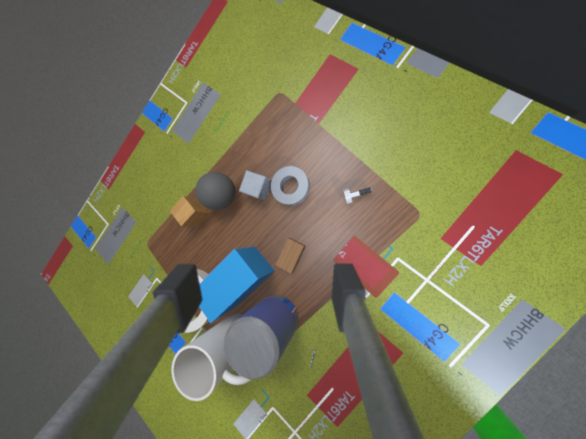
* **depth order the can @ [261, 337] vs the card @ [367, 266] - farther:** card
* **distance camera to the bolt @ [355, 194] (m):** 0.33
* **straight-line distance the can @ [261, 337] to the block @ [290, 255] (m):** 0.13
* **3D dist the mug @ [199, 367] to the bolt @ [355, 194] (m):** 0.35
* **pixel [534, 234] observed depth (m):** 0.29
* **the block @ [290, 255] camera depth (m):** 0.35
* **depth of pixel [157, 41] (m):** 1.63
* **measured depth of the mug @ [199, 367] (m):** 0.31
